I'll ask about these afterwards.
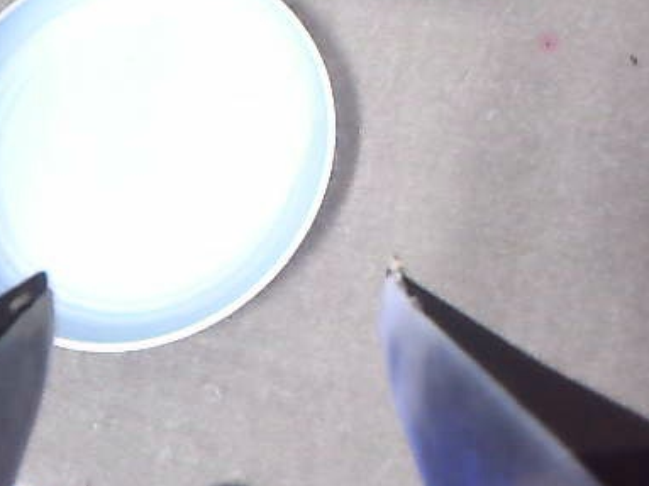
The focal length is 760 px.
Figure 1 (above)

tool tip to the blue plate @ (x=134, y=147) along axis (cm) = 24.0
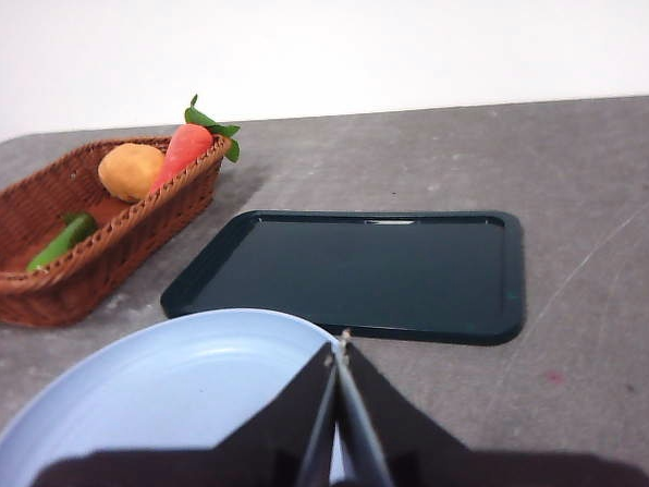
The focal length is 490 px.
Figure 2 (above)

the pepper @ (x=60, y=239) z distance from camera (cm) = 41.0
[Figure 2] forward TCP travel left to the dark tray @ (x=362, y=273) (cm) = 23.3
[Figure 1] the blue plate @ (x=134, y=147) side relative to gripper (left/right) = left
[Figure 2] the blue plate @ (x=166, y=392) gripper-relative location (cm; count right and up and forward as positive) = -10.6, -11.5, 14.1
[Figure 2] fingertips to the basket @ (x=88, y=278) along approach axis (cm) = 22.4
